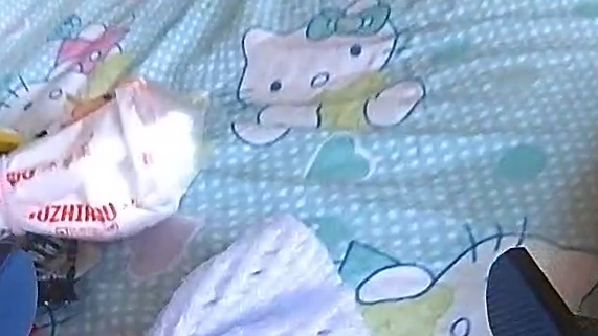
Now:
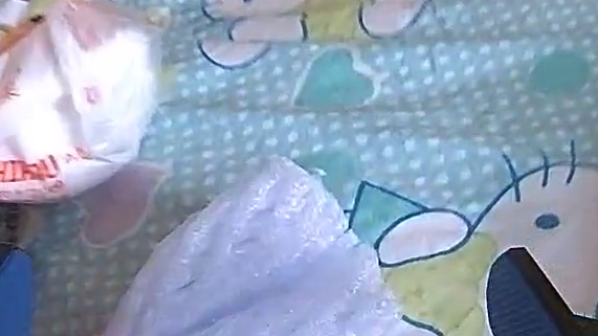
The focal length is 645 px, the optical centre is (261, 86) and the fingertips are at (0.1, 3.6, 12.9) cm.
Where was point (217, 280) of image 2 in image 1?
[233, 300]
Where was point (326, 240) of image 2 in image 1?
[317, 277]
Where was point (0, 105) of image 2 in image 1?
[75, 161]
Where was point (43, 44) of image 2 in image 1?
[112, 117]
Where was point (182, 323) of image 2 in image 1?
[204, 330]
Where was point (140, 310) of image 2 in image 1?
[174, 319]
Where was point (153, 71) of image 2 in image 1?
[195, 144]
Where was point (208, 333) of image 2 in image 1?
out of view
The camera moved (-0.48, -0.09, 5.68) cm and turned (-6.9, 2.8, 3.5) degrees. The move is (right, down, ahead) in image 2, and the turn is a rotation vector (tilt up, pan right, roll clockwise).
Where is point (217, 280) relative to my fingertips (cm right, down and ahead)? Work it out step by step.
In image 1: (233, 300)
Lens distortion: too large to triangulate
Estimated depth ≈ 14.7 cm
Right of the camera ≈ -1.1 cm
Down from the camera ≈ 4.6 cm
Offset = (right, down, depth) - fingertips = (-1.1, 4.6, 14.7) - (0.1, 3.6, 12.9) = (-1.2, 1.0, 1.8) cm
Between the fingers? maybe
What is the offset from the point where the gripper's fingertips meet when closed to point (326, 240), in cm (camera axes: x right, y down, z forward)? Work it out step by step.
In image 1: (317, 277)
Lens distortion: too large to triangulate
Estimated depth ≈ 15.3 cm
Right of the camera = (x - centre x) * depth / focal length = (326 - 261) * 15.3 / 645 = 1.5 cm
Down from the camera = (y - centre y) * depth / focal length = (240 - 86) * 15.3 / 645 = 3.7 cm
Offset = (right, down, depth) - fingertips = (1.5, 3.7, 15.3) - (0.1, 3.6, 12.9) = (1.4, 0.1, 2.4) cm
Between the fingers? no
